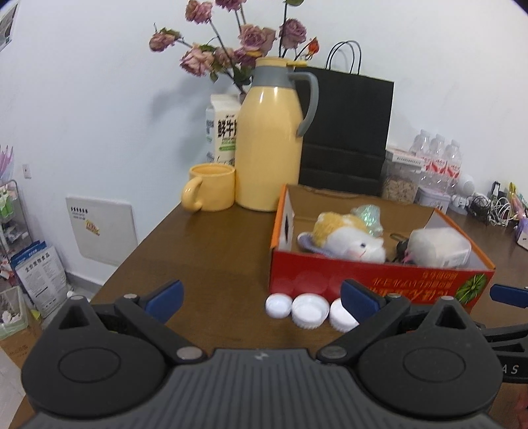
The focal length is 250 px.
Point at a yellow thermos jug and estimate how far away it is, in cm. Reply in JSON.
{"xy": [272, 127], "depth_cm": 43.6}
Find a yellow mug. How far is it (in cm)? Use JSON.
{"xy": [210, 189], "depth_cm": 47.2}
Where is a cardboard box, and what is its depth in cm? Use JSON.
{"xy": [297, 271], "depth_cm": 25.9}
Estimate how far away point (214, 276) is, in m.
0.32
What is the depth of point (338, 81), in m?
0.51
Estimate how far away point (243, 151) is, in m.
0.47
